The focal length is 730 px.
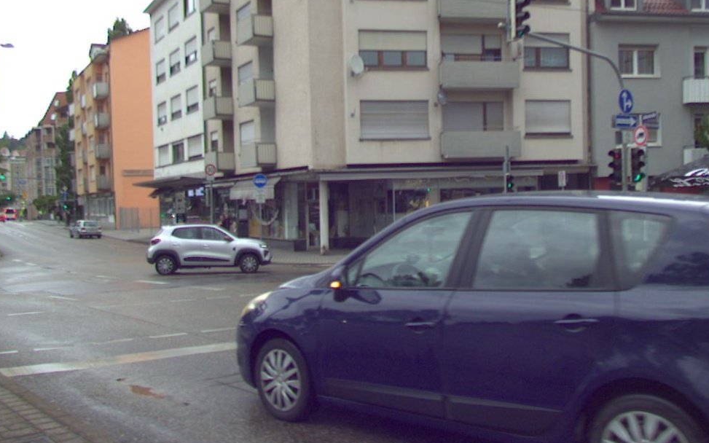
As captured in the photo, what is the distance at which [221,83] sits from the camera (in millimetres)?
40011

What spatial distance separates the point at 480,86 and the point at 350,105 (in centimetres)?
550

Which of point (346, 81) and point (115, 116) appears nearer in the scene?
point (346, 81)

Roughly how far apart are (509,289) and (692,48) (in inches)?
1324

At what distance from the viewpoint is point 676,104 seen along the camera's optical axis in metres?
32.9

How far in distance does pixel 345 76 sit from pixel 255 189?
24.6 feet

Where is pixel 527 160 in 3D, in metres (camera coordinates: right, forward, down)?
(7.46, 31.51, -2.57)

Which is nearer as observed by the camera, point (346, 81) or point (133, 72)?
point (346, 81)

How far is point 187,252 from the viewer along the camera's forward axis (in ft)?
69.4

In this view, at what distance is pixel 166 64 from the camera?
4983 cm

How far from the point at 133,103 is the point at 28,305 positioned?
58545mm

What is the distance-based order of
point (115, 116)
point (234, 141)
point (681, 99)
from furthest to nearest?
point (115, 116)
point (234, 141)
point (681, 99)

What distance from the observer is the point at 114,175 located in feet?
223

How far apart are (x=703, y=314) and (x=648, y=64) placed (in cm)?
3268

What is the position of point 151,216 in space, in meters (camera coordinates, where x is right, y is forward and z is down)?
(-15.98, 56.91, -0.41)

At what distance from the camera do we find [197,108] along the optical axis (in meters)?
44.5

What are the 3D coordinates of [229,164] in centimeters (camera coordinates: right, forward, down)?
(-658, 3812, -292)

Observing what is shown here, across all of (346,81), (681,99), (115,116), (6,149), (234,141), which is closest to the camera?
(346,81)

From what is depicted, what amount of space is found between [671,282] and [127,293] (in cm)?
1405

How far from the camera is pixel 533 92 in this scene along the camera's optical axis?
31.5 m

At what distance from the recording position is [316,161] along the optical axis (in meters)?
30.2

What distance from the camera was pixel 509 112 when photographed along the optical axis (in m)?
31.8
